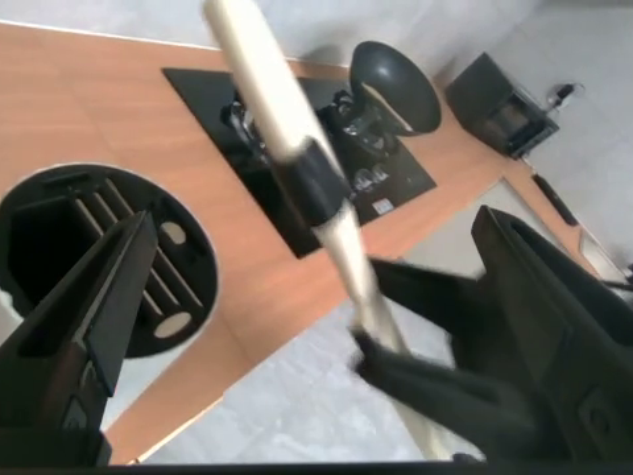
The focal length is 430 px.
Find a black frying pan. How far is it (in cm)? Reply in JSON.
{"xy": [398, 93], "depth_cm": 116.0}
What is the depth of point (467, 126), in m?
1.66
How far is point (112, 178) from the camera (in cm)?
29.5
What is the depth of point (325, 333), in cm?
177.9
